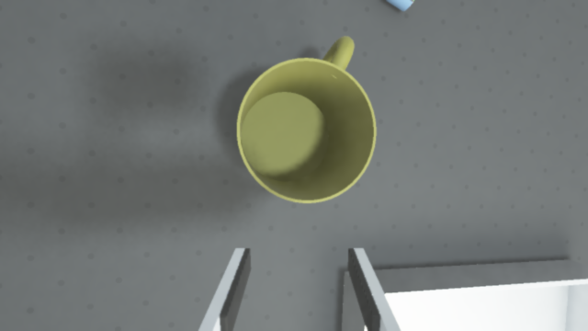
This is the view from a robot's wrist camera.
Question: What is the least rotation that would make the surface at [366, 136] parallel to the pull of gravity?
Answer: 3°

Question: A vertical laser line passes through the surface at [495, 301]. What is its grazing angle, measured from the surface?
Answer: 90°

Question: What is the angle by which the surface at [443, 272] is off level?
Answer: 90°

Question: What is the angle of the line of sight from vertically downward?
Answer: 13°

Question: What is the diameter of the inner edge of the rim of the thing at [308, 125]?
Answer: 0.07 metres

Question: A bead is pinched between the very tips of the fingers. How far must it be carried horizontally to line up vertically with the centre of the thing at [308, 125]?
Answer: 0.06 metres

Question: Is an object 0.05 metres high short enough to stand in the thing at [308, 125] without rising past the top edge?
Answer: yes

